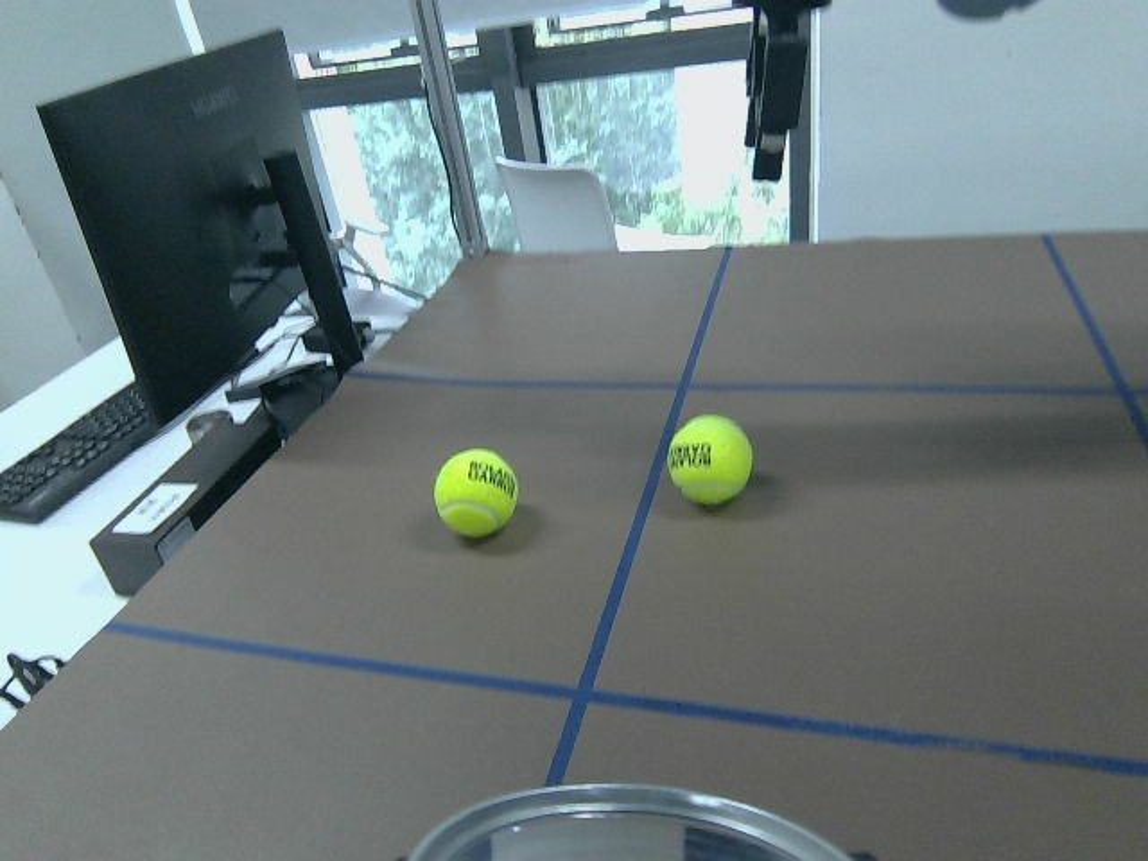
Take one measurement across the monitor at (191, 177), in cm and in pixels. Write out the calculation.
True size ≈ 32.4 cm
Endpoints: (159, 68), (246, 360)
Apparent size = √((246 − 159)² + (360 − 68)²) = 305 px
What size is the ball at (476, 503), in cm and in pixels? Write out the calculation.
True size ≈ 7.1 cm
Endpoints: (476, 449), (476, 537)
Apparent size = 537 − 449 = 88 px
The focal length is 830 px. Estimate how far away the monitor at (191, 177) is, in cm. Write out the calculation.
Distance = focal length × true size / apparent size = 830 × 32.4 / 305 = 88.2 cm
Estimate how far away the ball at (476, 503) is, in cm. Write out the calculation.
Distance = focal length × true size / apparent size = 830 × 7.1 / 88 = 67.0 cm
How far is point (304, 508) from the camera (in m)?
0.762
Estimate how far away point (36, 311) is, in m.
2.005
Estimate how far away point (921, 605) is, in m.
0.564
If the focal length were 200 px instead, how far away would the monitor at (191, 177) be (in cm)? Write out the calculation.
Distance = focal length × true size / apparent size = 200 × 32.4 / 305 = 21.2 cm
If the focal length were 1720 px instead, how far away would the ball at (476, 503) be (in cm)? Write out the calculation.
Distance = focal length × true size / apparent size = 1720 × 7.1 / 88 = 138.8 cm
